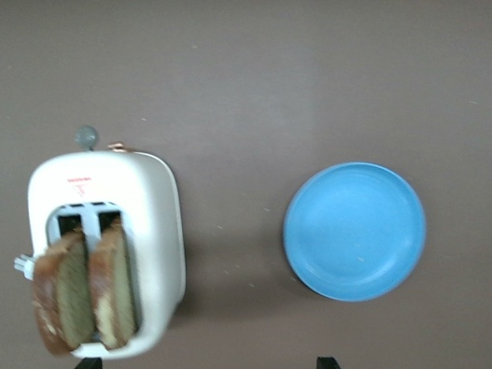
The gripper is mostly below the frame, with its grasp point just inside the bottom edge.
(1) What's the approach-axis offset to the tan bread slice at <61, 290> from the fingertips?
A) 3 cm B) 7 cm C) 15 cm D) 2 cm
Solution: C
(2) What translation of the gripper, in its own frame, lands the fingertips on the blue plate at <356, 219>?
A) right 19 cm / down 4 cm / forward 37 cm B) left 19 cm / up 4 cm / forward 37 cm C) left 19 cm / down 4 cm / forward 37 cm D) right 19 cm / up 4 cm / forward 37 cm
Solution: D
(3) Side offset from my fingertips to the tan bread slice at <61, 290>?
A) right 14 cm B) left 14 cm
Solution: B
